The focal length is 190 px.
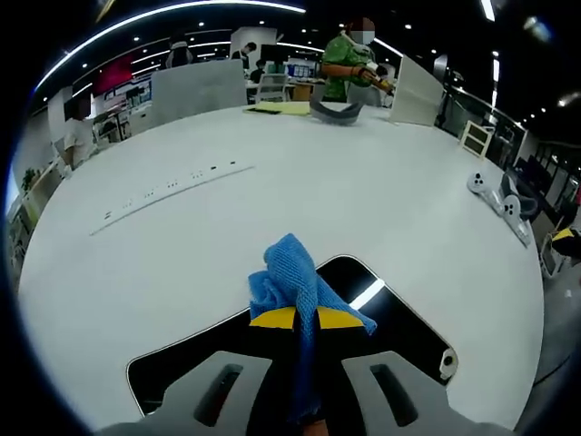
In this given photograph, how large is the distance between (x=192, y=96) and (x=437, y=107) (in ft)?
4.926

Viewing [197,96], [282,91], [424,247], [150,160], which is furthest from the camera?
[282,91]

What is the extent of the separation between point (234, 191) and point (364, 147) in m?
0.310

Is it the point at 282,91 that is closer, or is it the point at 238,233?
the point at 238,233

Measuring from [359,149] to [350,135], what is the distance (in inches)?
3.92

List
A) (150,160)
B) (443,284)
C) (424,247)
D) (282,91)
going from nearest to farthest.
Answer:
(443,284) < (424,247) < (150,160) < (282,91)

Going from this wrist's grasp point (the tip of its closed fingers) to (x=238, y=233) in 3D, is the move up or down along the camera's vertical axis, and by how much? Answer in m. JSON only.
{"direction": "up", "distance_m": 0.039}

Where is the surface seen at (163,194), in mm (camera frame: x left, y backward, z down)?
(198, -223, -40)

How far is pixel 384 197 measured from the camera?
25.4cm

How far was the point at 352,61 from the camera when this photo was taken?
0.913 metres

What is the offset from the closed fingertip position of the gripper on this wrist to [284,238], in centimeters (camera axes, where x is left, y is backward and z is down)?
(1.0, -1.7, -3.9)

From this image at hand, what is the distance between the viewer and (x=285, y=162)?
30.5cm

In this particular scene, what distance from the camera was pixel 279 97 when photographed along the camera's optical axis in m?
2.480

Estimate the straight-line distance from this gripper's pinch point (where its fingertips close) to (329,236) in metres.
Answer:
0.083

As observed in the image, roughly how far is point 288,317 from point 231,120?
1.988ft

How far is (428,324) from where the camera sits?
0.389ft

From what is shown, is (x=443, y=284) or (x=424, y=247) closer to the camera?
(x=443, y=284)

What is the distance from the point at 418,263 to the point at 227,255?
0.190 metres

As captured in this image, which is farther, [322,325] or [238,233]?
[238,233]

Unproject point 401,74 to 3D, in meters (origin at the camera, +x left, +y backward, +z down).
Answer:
(-0.442, -0.572, -0.655)

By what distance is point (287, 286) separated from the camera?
11.4 centimetres

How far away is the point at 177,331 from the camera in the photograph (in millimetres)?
106

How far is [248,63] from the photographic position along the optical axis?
281.8 cm

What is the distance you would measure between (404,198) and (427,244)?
0.091 m

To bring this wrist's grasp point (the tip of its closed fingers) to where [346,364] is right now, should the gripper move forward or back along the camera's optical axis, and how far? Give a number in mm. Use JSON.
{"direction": "back", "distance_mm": 72}

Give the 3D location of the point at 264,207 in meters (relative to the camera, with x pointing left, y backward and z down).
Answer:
(0.042, -0.217, -0.017)

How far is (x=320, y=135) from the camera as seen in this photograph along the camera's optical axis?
428 mm
